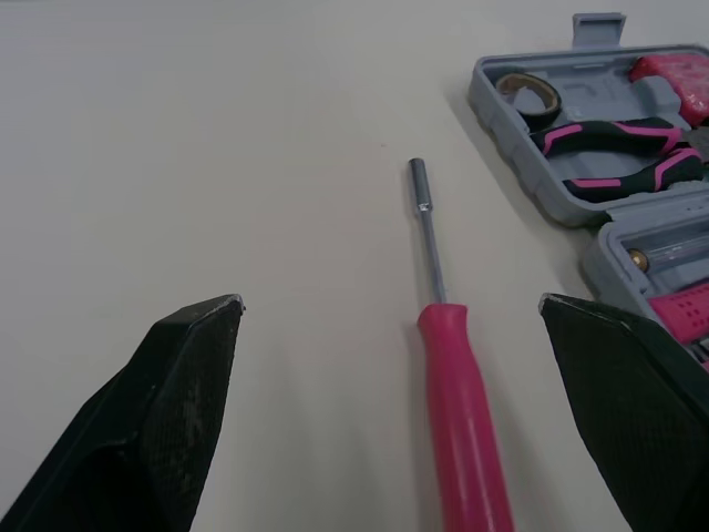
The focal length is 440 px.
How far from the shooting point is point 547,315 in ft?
0.332

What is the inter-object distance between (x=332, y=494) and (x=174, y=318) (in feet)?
0.324

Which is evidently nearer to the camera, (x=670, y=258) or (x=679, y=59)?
(x=670, y=258)

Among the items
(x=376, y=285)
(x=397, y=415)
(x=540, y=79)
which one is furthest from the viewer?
(x=540, y=79)

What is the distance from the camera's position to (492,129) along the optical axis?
245 mm

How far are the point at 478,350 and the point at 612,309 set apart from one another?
4.15 inches

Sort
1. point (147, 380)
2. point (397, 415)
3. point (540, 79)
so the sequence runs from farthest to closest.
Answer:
point (540, 79) > point (397, 415) > point (147, 380)

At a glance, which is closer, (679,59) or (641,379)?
(641,379)

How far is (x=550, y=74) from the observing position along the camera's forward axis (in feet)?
0.904

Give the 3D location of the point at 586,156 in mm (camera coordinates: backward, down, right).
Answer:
(-238, -61, 126)

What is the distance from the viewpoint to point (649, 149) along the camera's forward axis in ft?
0.820

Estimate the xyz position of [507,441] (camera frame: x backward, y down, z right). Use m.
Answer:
(-0.164, 0.065, 0.057)

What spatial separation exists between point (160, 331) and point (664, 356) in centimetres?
7.9

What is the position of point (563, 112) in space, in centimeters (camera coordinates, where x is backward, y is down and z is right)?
(-25.8, -9.2, 12.3)

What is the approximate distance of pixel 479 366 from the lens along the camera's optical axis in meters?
0.178

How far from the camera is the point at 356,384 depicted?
0.547 ft

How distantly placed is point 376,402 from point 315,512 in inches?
1.66

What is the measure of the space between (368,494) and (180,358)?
107 millimetres

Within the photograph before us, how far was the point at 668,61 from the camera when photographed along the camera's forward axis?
29.1 centimetres

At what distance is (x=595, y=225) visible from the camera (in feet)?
0.719

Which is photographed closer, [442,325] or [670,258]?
[442,325]

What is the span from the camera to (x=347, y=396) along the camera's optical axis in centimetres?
16.4

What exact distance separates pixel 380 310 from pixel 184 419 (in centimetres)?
12.2
